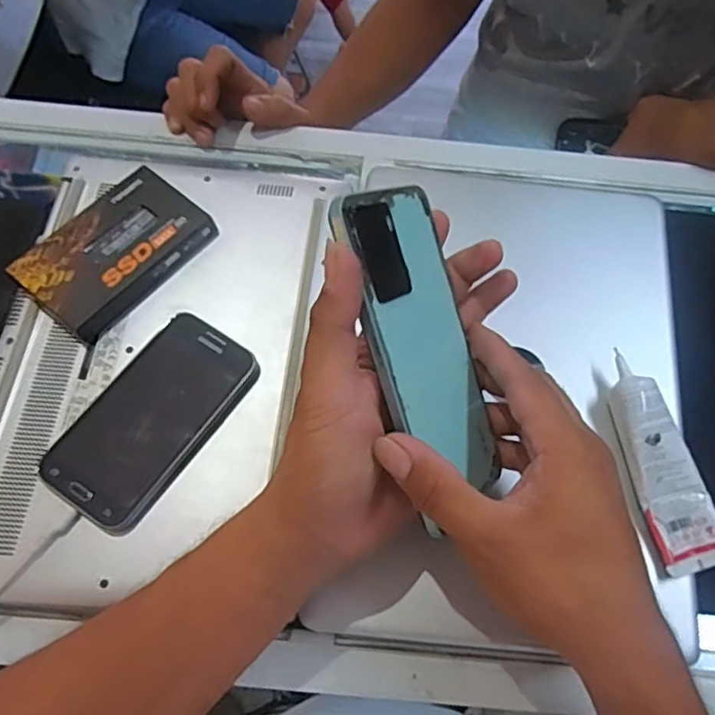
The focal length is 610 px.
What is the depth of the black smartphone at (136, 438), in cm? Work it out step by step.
Edge pixels: (223, 334), (75, 509)
Actual size across the view: about 14.1 cm
Size in the image = sqrt((223 - 75)^2 + (509 - 334)^2) = 229 px
Depth = focal length * actual size / size in the image = 610 * 14.1 / 229 = 37.6 cm
